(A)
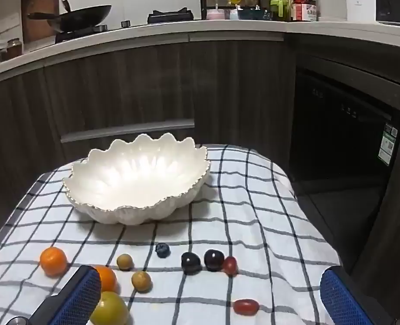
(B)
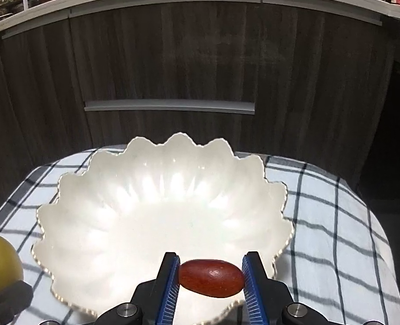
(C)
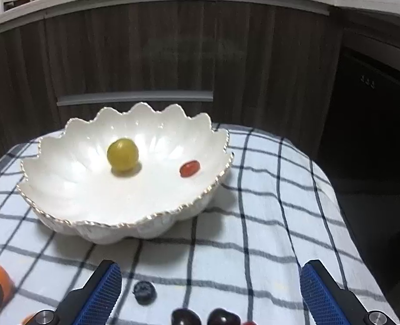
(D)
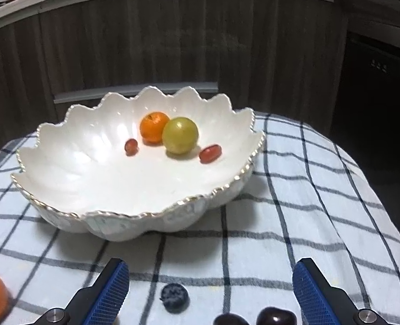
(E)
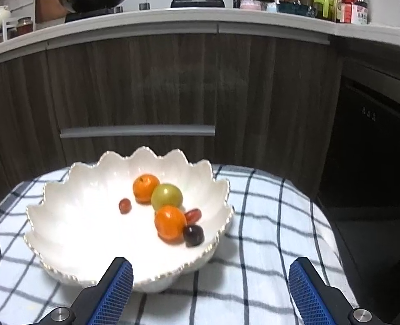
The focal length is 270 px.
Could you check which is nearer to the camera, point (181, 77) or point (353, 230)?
point (353, 230)
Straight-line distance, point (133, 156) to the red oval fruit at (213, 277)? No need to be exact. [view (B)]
0.31 m
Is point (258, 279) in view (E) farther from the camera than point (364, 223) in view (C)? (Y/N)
N
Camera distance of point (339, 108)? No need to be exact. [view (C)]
0.76 m
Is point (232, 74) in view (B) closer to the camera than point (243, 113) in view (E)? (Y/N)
Y
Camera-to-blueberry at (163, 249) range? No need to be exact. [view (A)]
0.37 m
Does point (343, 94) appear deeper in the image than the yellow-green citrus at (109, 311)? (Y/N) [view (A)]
Y
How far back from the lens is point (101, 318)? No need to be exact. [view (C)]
0.09 m
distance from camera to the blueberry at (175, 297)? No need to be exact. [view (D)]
0.18 m
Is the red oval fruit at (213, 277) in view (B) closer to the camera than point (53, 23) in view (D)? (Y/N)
Y
